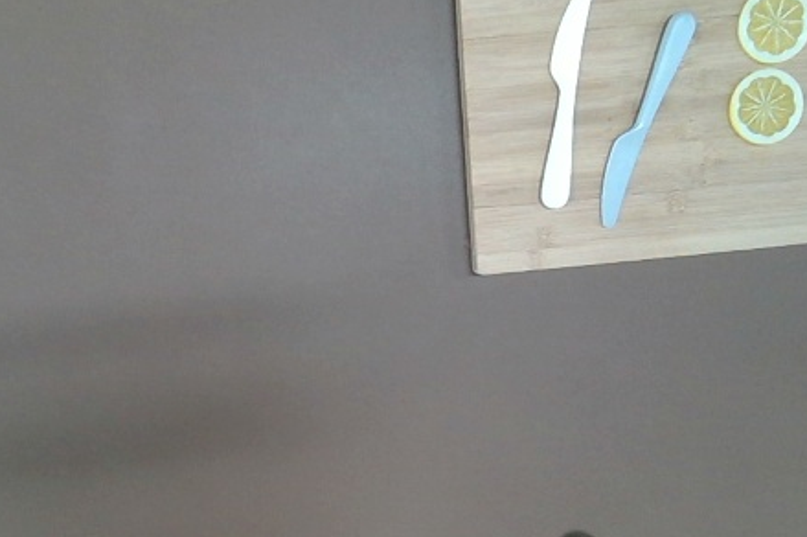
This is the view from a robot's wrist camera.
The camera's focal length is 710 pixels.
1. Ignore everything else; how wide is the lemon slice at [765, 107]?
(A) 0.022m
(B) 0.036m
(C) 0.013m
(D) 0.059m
D
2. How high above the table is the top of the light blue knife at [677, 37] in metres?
0.020m
